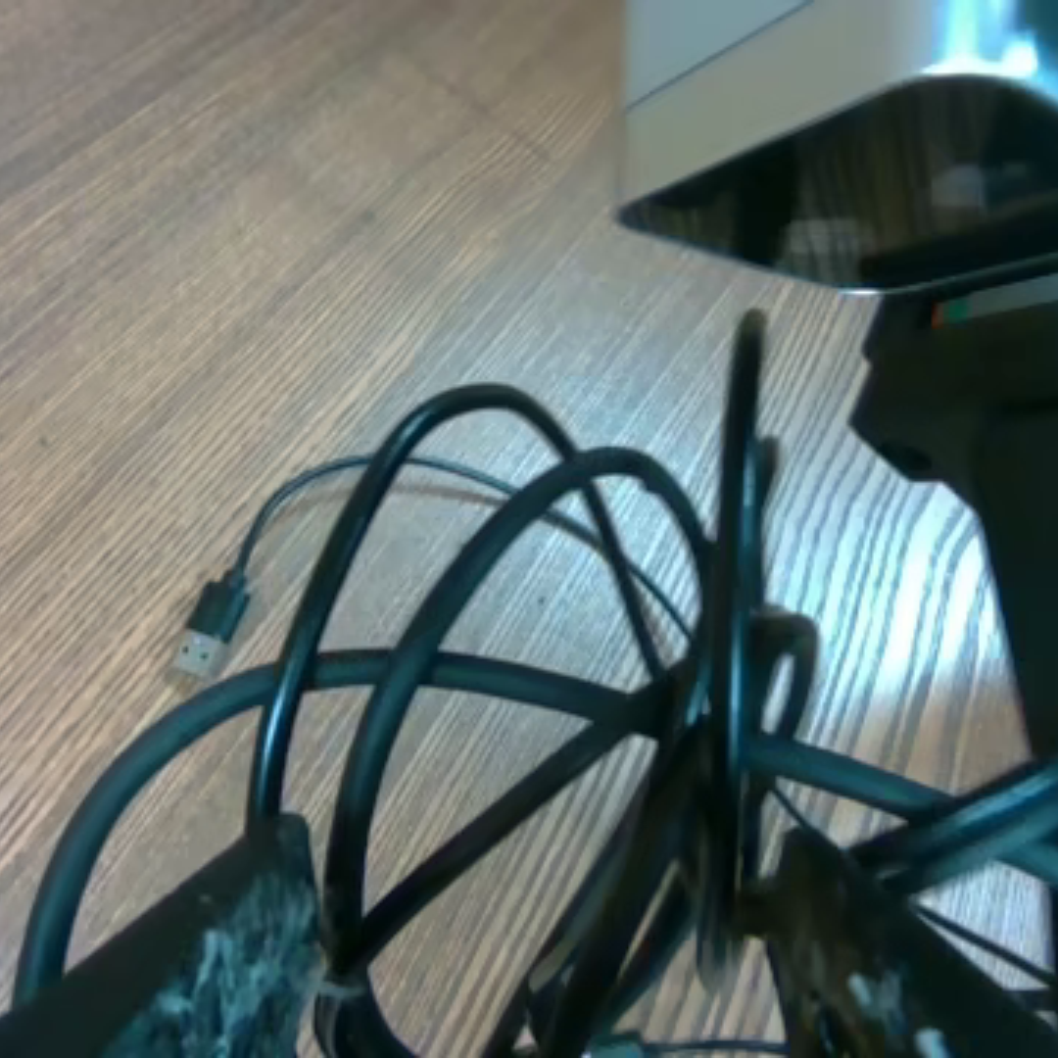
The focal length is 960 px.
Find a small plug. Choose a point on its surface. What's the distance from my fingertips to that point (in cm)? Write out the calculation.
Where the fingertips would meet: pixel (547, 869), depth ≈ 9.5 cm
Small plug: pixel (218, 612), depth ≈ 30.2 cm
Ahead = object depth − fingertip depth = 30.2 − 9.5 = 20.7 cm
Right of the fingertips ≈ -10.6 cm
Down from the fingertips ≈ -0.8 cm
Total distance = √(ahead² + right² + down²) = √(20.7² + (-10.6)² + (-0.8)²) = 23.3 cm
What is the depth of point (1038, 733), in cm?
10.4
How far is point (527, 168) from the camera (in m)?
0.44
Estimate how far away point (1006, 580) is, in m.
0.11
